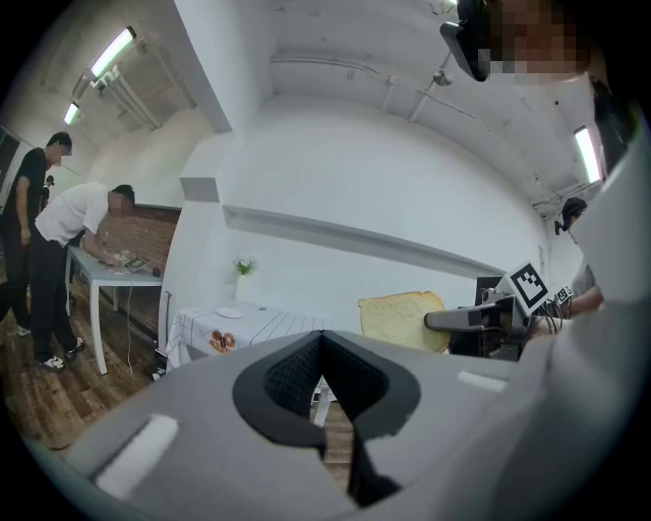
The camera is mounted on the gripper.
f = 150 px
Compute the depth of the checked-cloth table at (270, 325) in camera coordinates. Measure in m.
0.763
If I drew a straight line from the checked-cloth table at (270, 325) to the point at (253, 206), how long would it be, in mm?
877
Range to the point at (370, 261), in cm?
125.2
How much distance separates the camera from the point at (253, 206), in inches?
43.3
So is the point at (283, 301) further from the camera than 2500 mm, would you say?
no
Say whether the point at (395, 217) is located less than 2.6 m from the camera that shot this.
yes
